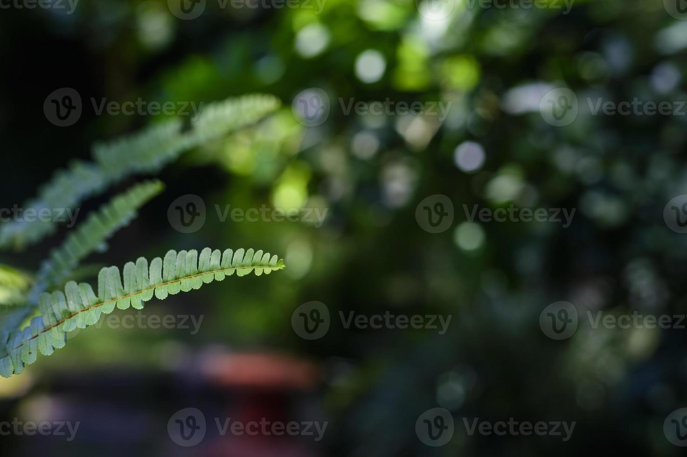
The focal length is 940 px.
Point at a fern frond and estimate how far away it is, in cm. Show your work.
Pixel: (93, 233)
Edge pixels: (33, 291), (155, 179)
Size in the image = sqrt((155 - 33)**2 + (291 - 179)**2) = 166 px
Actual size ~ 15.0 cm
Distance = focal length * actual size / size in the image = 940 * 15.0 / 166 = 84.9 cm
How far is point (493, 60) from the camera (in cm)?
112.7
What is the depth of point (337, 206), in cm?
116.3
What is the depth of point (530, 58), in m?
1.14
